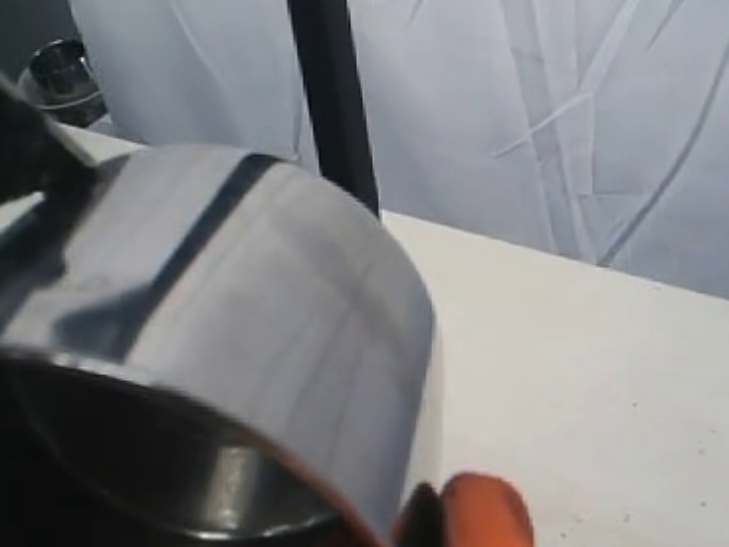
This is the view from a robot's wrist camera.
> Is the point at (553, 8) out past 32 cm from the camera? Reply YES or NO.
YES.
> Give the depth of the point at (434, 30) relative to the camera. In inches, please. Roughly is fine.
27
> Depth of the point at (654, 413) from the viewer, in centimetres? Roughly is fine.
47
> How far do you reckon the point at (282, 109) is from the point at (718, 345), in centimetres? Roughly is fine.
45
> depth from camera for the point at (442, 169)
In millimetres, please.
742
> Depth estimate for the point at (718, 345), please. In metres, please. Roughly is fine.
0.50
